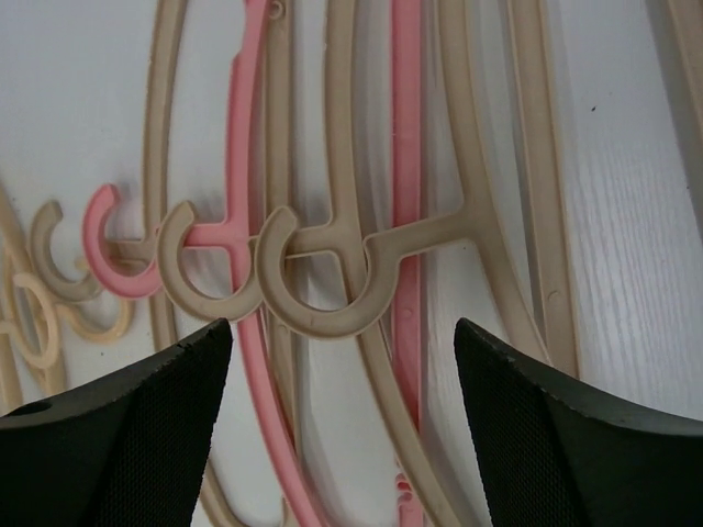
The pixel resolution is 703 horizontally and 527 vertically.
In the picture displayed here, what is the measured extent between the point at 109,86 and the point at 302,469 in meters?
0.283

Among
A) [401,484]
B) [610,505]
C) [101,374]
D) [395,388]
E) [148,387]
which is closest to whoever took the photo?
[610,505]

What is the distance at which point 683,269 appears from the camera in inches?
7.57

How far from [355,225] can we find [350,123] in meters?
0.055

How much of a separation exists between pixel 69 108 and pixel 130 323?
0.158 meters

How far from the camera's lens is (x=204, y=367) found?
4.64 inches

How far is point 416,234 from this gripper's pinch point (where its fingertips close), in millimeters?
87

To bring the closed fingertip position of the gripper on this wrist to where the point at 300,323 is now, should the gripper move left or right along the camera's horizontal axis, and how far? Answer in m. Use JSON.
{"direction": "left", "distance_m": 0.024}

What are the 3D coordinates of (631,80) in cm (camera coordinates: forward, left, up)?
(18.9, -12.4, 8.3)

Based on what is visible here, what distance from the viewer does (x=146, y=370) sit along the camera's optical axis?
10.0 centimetres

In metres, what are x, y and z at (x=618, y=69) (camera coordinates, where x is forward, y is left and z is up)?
(0.190, -0.119, 0.088)

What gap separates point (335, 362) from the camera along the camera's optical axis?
0.843 ft

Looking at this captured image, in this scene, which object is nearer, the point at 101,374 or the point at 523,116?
the point at 523,116

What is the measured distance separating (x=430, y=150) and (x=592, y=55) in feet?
0.272

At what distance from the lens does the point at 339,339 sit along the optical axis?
0.254m

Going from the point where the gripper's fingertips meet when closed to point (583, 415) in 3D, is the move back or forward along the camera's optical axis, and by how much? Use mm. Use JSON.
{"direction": "back", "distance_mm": 77}

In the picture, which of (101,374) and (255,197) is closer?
(255,197)

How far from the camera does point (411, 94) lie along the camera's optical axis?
0.218 meters

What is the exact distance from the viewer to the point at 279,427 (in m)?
0.261

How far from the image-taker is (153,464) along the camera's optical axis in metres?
0.087

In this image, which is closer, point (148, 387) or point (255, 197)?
point (148, 387)

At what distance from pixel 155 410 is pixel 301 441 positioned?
20.1cm

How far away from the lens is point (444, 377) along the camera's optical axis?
23.7cm

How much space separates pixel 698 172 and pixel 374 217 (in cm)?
14.9

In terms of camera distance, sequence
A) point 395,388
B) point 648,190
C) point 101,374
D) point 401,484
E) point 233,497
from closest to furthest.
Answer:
point 648,190
point 395,388
point 401,484
point 233,497
point 101,374

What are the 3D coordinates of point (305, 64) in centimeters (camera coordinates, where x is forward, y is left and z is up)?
(23.7, 2.5, 11.2)

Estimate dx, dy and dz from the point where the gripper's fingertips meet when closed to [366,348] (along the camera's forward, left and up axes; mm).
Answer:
(86, -12, -24)
